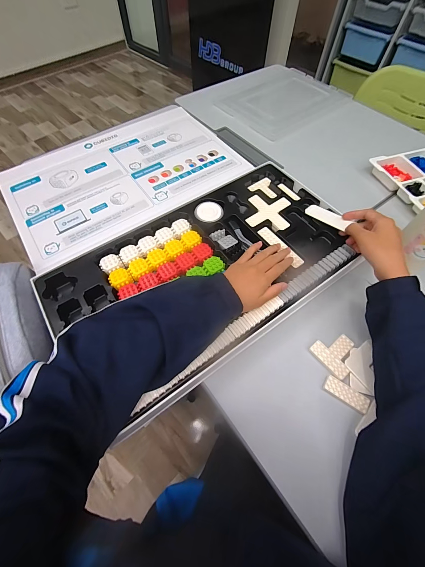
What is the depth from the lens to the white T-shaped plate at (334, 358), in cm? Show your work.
Opposite edges: (315, 341), (348, 375)
True span across the view ≈ 7.6 cm
Span in pixels = √((348 − 315)² + (375 − 341)²) = 47 px
Focal length ≈ 240 px
Distance from the camera = focal length × true span ÷ span in pixels = 240 × 7.6 ÷ 47 = 38.8 cm
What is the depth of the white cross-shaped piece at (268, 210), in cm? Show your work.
Opposite edges: (246, 222), (288, 222)
True span across the view ≈ 8.5 cm
Span in pixels = 288 − 246 = 42 px
Distance from the camera = focal length × true span ÷ span in pixels = 240 × 8.5 ÷ 42 = 48.6 cm
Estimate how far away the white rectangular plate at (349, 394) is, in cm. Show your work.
Opposite edges: (325, 380), (368, 408)
True span across the view ≈ 7.7 cm
Span in pixels = √((368 − 325)² + (408 − 380)²) = 51 px
Distance from the camera = focal length × true span ÷ span in pixels = 240 × 7.7 ÷ 51 = 36.2 cm
